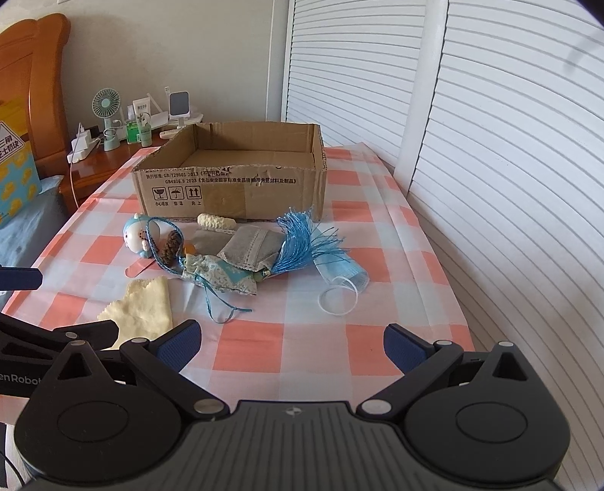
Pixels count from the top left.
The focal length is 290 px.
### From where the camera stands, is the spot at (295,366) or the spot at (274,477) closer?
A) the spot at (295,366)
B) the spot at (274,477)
B

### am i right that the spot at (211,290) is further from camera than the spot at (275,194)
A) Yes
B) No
B

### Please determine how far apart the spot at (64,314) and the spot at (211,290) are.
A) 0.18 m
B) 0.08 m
A

